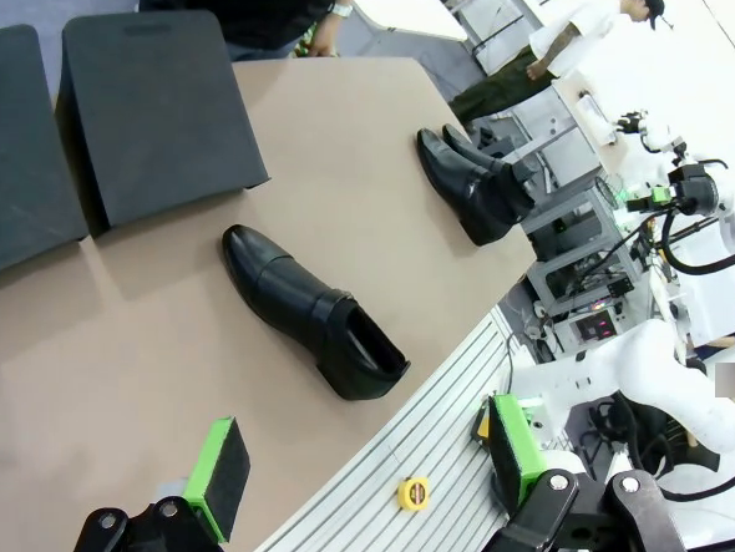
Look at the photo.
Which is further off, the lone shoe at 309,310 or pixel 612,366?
Pixel 612,366.
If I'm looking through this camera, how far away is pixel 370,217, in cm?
About 73.5 centimetres.
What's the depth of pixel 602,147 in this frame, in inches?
About 88.7 inches.
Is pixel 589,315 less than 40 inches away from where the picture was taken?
No.
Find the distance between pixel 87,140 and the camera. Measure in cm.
About 37.8 centimetres.
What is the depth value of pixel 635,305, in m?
About 2.570 metres.
